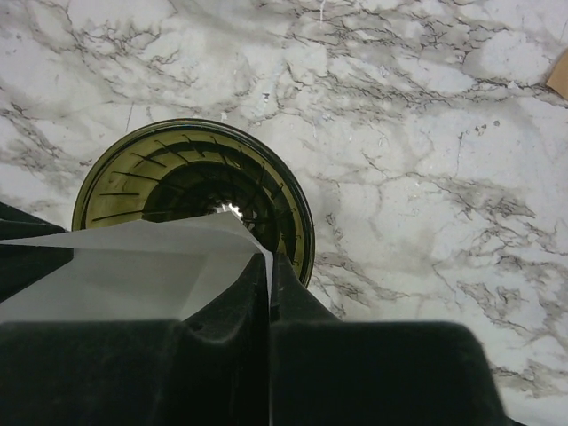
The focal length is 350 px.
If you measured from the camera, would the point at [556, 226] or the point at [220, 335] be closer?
the point at [220, 335]

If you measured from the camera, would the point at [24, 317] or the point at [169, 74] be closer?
the point at [24, 317]

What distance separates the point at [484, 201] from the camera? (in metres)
0.347 m

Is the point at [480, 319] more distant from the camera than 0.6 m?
no

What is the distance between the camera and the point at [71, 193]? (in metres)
0.366 m

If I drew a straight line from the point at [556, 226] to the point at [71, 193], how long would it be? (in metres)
0.502 m

